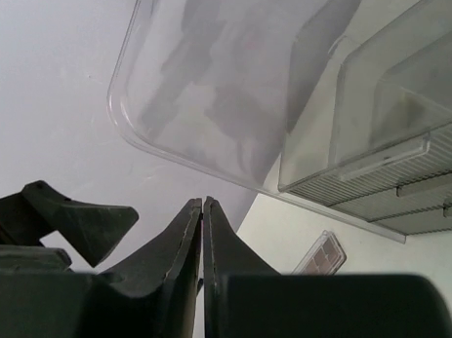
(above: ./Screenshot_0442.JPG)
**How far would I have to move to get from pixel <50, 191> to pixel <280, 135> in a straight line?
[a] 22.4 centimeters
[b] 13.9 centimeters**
a

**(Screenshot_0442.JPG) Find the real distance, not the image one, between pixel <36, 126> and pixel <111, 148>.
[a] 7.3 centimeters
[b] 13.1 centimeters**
b

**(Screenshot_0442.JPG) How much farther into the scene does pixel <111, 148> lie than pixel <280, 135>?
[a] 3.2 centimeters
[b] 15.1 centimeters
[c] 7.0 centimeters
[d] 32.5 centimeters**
d

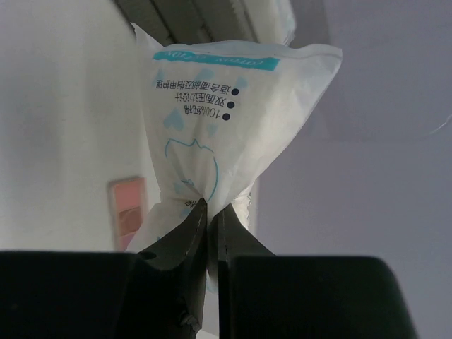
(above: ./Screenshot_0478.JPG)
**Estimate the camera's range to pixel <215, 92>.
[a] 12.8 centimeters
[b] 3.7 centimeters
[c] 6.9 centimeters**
a

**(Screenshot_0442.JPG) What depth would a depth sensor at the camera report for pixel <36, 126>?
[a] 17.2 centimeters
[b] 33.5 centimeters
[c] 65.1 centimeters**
c

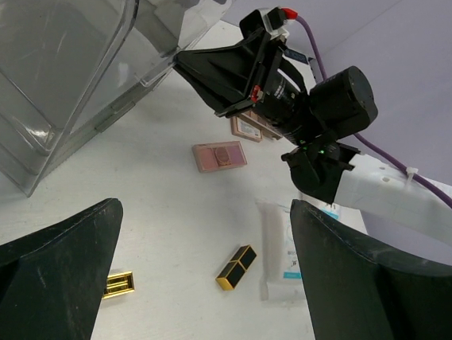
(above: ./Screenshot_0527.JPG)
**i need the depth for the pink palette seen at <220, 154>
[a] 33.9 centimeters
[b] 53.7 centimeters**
b

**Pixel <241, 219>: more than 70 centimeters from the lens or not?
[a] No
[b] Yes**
a

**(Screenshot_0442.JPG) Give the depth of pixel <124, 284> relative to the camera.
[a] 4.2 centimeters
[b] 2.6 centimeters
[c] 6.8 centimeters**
c

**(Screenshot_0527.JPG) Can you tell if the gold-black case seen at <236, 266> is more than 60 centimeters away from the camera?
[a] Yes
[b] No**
b

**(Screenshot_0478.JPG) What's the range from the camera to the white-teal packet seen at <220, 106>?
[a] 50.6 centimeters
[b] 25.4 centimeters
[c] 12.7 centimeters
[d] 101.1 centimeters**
c

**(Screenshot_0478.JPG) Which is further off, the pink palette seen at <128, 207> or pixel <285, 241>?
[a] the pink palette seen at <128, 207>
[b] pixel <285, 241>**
b

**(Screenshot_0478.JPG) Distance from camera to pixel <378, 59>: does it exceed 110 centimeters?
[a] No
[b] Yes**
a

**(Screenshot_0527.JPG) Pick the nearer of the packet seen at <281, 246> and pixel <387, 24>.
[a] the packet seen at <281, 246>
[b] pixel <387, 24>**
a

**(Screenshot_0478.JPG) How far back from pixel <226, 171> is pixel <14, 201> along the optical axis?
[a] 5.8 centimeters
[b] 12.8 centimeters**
b

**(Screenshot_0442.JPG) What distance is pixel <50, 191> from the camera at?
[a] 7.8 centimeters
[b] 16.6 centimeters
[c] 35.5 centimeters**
c

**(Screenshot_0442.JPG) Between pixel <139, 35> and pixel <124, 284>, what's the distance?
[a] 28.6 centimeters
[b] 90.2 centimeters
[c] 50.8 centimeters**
a

